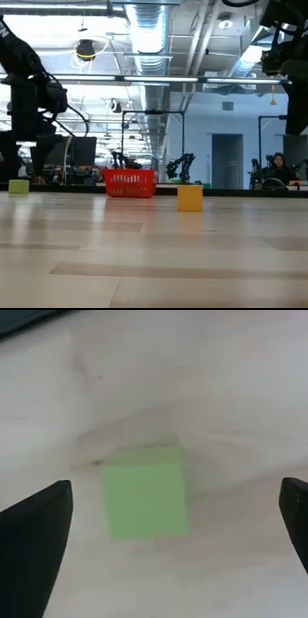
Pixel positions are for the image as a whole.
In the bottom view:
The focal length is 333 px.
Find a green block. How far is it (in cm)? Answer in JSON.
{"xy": [144, 493], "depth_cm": 12.0}
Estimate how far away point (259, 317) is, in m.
0.136
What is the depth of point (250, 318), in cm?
13.6
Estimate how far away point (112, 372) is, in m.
0.143
